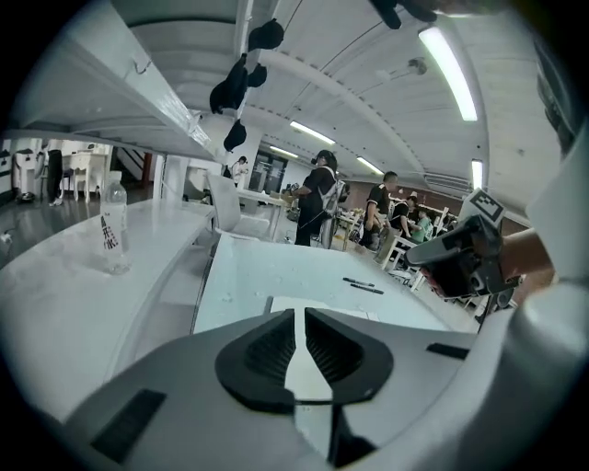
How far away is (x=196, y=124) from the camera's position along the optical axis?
0.274 meters

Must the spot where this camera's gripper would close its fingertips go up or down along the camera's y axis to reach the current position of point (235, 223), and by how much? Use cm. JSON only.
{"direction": "up", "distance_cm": 18.4}

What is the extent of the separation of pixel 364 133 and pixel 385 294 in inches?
152.89

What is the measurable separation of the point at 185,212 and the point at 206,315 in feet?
2.853

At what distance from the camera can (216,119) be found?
10.424ft

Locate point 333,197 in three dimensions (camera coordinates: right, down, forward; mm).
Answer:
(402, -441, 1446)

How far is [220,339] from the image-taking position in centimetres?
6.3

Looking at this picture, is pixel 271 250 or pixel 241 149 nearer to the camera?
pixel 271 250

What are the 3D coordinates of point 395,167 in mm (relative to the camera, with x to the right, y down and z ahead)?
(3347, -2382, 3838)

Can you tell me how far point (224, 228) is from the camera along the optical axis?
892 mm

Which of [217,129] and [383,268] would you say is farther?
[217,129]

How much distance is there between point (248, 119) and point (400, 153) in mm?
4395

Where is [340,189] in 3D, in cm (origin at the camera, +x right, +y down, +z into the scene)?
(48.3, -53.3, 142.7)

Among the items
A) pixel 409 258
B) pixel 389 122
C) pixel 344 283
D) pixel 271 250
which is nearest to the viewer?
pixel 409 258

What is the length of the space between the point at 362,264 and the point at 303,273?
0.390 metres

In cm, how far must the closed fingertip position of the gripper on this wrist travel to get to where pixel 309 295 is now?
27.0

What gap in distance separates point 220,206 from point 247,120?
457.4 cm

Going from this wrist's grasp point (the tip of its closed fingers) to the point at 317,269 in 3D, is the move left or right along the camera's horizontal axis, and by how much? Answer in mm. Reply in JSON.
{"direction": "right", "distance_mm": 72}

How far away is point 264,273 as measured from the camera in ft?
1.289

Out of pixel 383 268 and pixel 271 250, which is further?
pixel 383 268

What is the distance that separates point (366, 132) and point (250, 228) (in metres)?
3.550

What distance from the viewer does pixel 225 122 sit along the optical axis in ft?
11.031

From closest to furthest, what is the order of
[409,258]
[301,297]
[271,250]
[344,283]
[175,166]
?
1. [409,258]
2. [301,297]
3. [344,283]
4. [271,250]
5. [175,166]

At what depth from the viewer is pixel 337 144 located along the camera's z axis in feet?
12.890

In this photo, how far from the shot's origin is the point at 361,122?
7.814 feet

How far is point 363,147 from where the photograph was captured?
3478mm

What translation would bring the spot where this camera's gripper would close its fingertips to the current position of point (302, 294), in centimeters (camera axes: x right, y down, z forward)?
(0.7, 9.9, 24.4)
